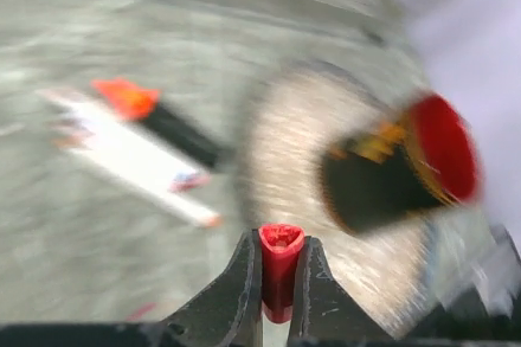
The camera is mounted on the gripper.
Can you tell me which is farther away, the orange cap at (132,100) or the red cap at (446,146)? -> The red cap.
Determine the length of the orange cap at (132,100). -> 39 mm.
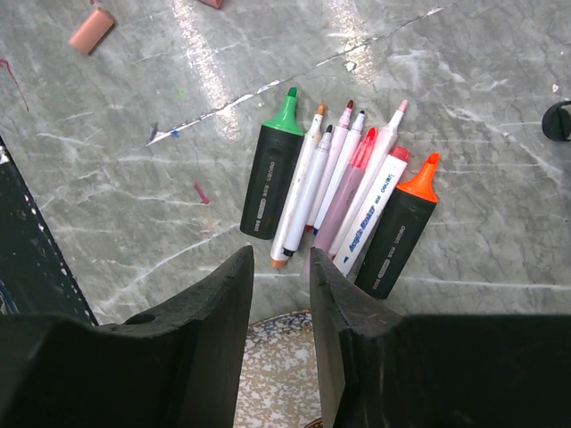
Determine the length of the green highlighter at (280,140). -> 98 mm.
